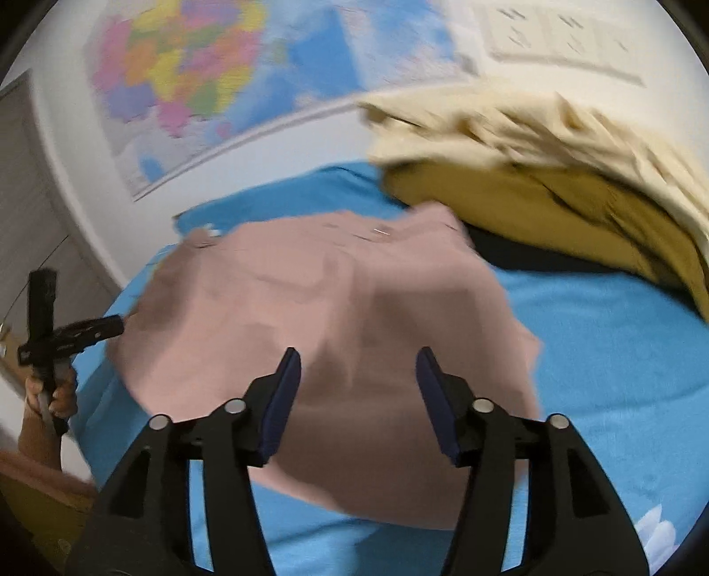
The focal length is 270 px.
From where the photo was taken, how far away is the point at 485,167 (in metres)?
0.221

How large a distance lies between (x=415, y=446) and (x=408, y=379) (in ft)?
0.137

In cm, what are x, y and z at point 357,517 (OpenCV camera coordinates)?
(0.1, 11.6, 10.1)

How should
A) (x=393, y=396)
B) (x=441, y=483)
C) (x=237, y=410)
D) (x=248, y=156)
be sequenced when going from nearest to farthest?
(x=237, y=410) < (x=441, y=483) < (x=393, y=396) < (x=248, y=156)

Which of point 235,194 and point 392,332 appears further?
point 235,194

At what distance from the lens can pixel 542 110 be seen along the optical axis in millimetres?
150

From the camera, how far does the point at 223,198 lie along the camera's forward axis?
0.528 metres

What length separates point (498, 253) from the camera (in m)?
0.221

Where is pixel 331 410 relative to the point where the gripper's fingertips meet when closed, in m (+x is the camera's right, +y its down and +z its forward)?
(-0.015, 0.034, 0.017)

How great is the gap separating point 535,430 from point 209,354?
211 mm

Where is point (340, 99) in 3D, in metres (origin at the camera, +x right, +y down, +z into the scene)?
(-0.020, -0.275, 0.328)

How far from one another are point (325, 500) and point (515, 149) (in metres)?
0.307

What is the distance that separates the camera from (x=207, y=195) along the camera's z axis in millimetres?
543

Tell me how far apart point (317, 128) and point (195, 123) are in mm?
277

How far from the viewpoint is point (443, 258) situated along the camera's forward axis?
20.2cm

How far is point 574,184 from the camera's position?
0.170 m

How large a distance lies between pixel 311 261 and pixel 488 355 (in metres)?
0.172

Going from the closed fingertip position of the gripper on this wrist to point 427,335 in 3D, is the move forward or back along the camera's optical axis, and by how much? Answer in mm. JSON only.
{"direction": "forward", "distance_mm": 36}

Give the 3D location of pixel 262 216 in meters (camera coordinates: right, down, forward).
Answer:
(-0.178, -0.141, 0.498)

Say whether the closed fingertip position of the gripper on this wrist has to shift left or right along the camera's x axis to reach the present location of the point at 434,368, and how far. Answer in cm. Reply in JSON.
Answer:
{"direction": "right", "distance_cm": 2.8}

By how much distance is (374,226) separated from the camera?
26.7 centimetres

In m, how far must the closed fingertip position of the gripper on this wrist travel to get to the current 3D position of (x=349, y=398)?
0.035

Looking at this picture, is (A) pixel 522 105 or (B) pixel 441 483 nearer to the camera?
(B) pixel 441 483

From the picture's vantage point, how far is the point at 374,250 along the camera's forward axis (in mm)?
233

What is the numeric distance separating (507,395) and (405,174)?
0.773ft

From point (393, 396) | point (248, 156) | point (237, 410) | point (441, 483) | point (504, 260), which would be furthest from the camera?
point (248, 156)

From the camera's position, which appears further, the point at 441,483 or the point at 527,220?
the point at 527,220
